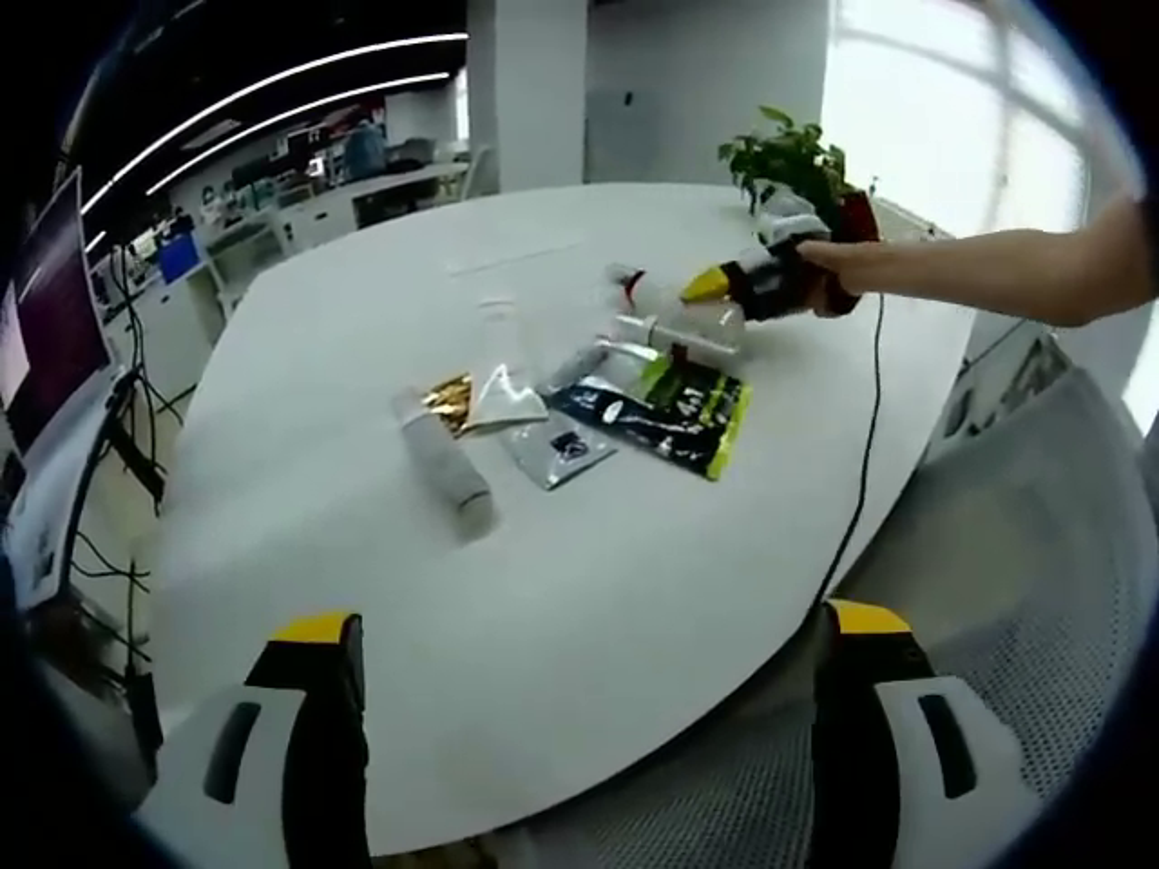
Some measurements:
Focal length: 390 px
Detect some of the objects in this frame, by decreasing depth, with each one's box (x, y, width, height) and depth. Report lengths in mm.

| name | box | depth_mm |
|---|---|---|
| gray mesh chair | [460, 145, 38, 56] | 1492 |
| green potted plant | [717, 105, 161, 136] | 663 |
| black green snack bag | [549, 357, 203, 125] | 300 |
| silver foil packet | [502, 411, 116, 80] | 271 |
| white plastic bottle | [393, 389, 101, 149] | 230 |

